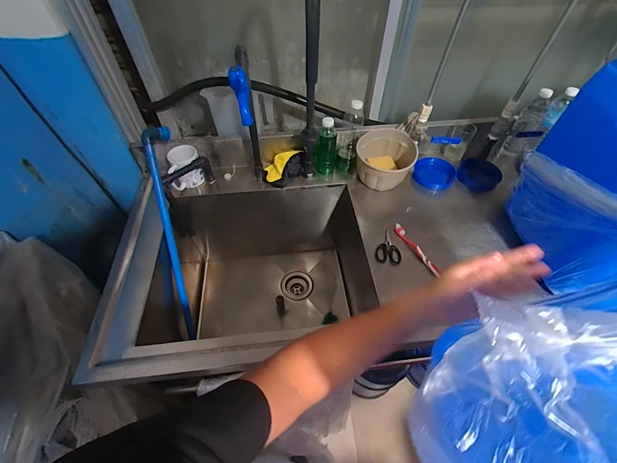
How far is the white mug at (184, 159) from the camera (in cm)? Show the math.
Endpoints: (178, 145), (191, 188)
Real span ≈ 13.4 cm
Span in pixels = √((191 - 178)² + (188 - 145)²) = 45 px
Focal length ≈ 290 px
Depth = focal length · real span / span in pixels = 290 · 13.4 / 45 = 86.4 cm
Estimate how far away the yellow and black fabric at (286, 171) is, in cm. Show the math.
Endpoints: (263, 180), (305, 152)
Real span ≈ 15.8 cm
Span in pixels = √((305 - 263)² + (180 - 152)²) = 50 px
Depth = focal length · real span / span in pixels = 290 · 15.8 / 50 = 91.6 cm
